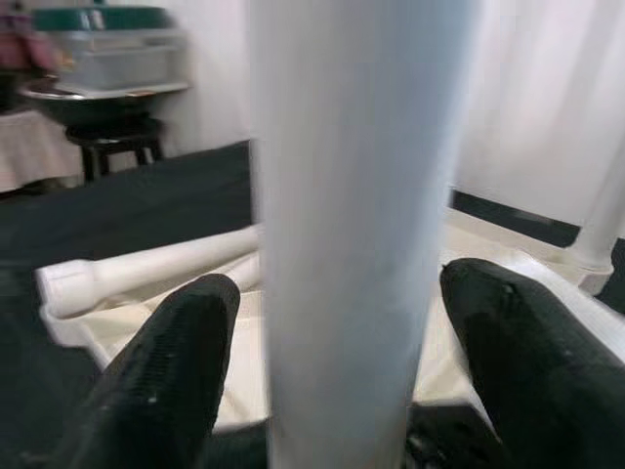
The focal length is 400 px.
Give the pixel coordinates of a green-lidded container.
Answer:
(103,44)

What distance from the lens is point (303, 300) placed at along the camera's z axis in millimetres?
70

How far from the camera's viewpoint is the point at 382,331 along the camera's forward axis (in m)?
0.072

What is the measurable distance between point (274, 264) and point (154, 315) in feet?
0.086

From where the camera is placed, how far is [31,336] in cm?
37.1

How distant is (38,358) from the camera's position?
13.77 inches

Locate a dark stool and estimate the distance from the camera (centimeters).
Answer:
(103,147), 97.7 centimeters

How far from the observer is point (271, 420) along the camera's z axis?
91 millimetres

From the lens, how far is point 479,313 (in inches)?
3.17

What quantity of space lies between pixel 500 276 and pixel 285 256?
4.3 centimetres

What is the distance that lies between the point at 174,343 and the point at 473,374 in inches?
2.37

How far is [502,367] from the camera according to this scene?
0.236 ft

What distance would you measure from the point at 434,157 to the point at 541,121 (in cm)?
67.9

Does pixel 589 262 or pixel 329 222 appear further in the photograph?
pixel 589 262

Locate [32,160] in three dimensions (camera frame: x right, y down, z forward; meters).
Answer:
(-0.809, -0.197, 1.103)

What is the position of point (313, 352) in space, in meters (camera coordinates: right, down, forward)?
(-0.001, 0.022, 0.073)

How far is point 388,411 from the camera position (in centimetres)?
8.0

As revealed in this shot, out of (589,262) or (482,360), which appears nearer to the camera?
(482,360)

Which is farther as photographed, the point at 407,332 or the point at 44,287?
the point at 44,287
